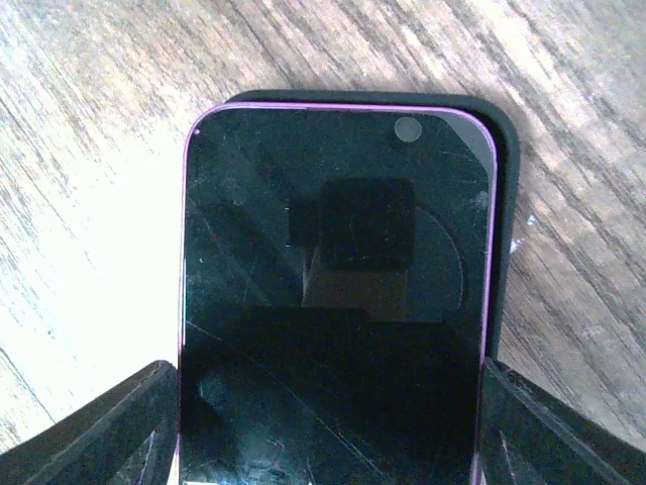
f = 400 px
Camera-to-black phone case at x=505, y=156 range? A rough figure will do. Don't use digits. Ten centimetres.
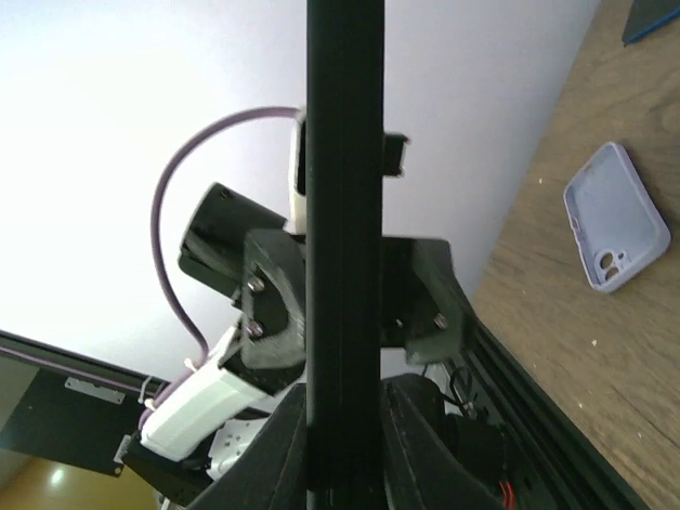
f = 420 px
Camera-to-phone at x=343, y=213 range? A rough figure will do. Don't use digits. Seven centimetres.
